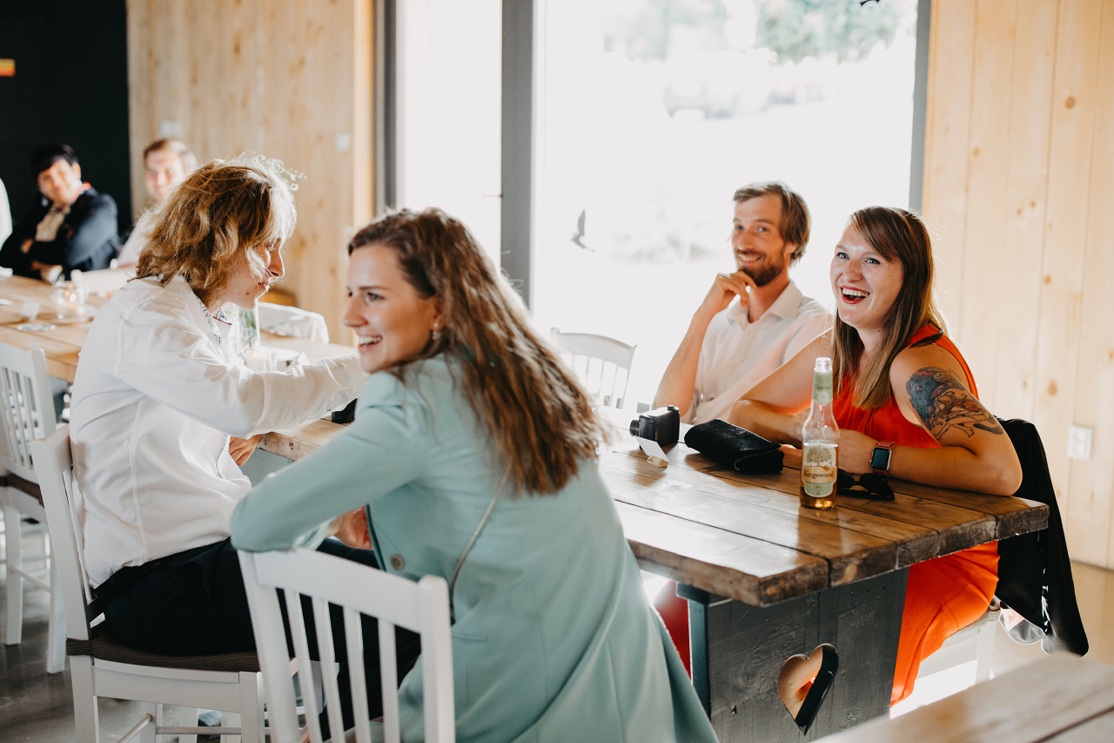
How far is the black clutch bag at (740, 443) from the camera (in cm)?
183.8
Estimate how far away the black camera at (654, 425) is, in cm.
199.9
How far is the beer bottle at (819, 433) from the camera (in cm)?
154.4
